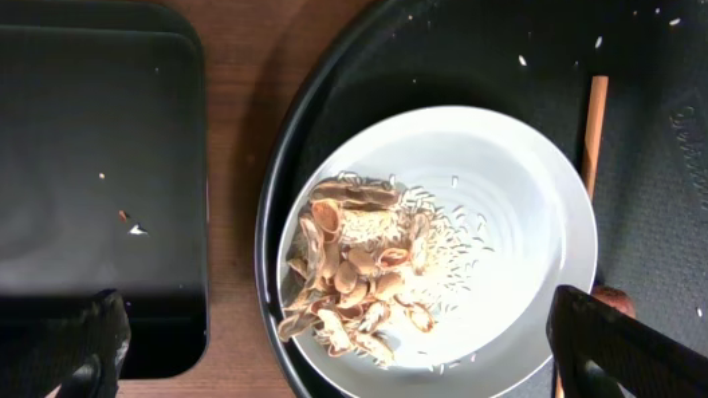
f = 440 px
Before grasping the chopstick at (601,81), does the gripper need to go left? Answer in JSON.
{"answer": false}
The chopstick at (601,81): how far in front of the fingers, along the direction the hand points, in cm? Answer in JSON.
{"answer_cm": 17.9}
